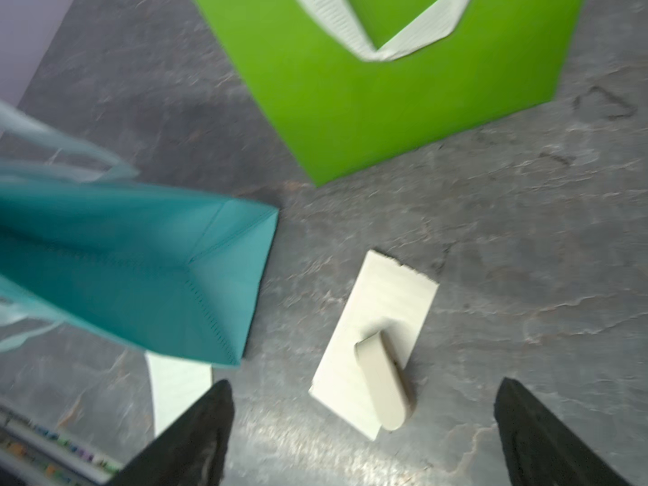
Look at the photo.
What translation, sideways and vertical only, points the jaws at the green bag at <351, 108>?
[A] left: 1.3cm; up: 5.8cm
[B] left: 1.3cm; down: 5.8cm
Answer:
[A]
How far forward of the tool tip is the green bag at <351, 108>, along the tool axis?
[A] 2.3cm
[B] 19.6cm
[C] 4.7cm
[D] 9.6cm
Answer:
[B]
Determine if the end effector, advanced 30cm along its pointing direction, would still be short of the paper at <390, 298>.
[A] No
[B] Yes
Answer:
[A]
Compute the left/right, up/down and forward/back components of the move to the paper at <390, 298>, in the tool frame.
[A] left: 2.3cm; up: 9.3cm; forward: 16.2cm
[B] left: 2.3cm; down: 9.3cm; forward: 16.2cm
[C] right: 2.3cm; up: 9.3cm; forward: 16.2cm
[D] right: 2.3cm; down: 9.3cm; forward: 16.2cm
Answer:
[D]
